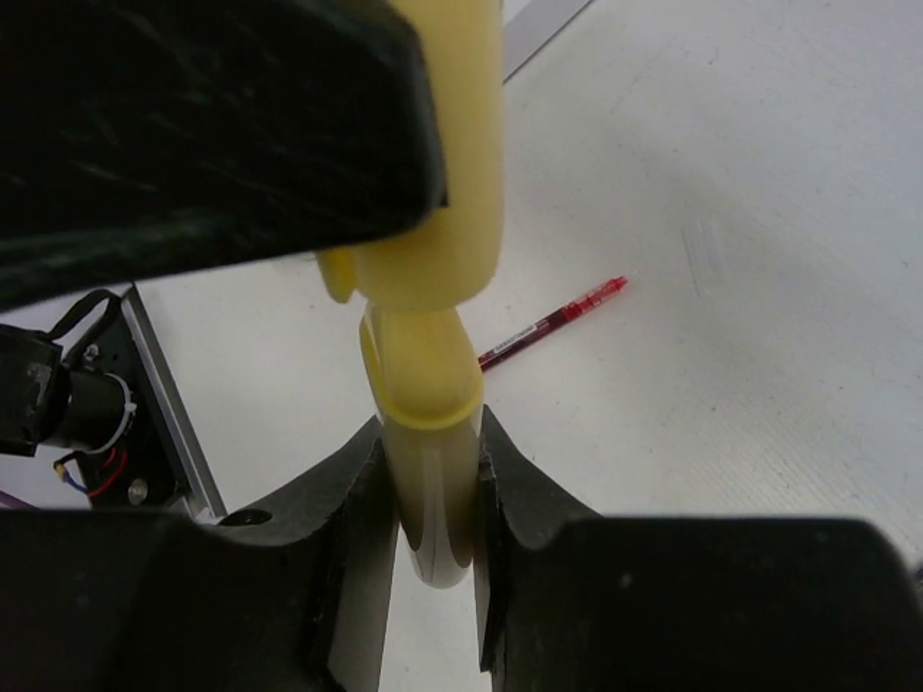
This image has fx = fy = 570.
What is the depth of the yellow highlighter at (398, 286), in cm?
6.4
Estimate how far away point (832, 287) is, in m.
0.286
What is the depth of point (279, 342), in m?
0.424
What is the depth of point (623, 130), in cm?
35.8
